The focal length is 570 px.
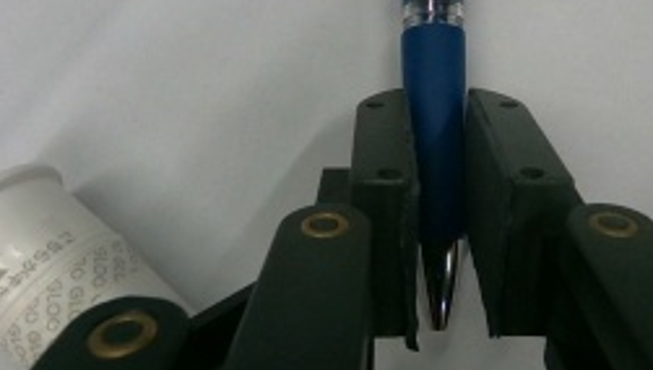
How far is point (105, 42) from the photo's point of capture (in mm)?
119

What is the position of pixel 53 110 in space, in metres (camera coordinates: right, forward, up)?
(-0.054, 0.119, 0.015)

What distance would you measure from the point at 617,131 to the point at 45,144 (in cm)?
11.4

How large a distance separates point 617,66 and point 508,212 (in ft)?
0.211

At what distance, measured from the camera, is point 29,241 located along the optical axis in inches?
3.65

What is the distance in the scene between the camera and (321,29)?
4.50 inches

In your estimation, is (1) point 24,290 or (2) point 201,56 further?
(2) point 201,56

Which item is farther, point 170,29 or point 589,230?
point 170,29

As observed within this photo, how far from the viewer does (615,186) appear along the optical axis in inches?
4.15

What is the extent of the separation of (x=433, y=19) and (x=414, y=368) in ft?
0.212

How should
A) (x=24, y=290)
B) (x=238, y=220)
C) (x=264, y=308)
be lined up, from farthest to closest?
(x=238, y=220), (x=24, y=290), (x=264, y=308)

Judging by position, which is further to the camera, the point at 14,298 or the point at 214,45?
the point at 214,45

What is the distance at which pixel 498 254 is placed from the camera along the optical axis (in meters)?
0.067

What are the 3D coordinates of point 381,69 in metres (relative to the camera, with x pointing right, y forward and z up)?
(0.011, 0.112, 0.023)

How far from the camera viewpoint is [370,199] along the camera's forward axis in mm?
67

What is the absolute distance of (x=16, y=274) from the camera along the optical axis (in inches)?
3.61

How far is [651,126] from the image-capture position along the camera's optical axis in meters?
0.105

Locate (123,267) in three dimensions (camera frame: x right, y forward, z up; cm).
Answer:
(-3.3, 9.7, -1.3)

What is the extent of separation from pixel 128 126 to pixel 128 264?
0.104ft

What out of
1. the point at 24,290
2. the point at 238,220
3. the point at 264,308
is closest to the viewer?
the point at 264,308

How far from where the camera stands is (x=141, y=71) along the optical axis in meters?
0.118

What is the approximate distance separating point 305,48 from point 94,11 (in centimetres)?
4.4
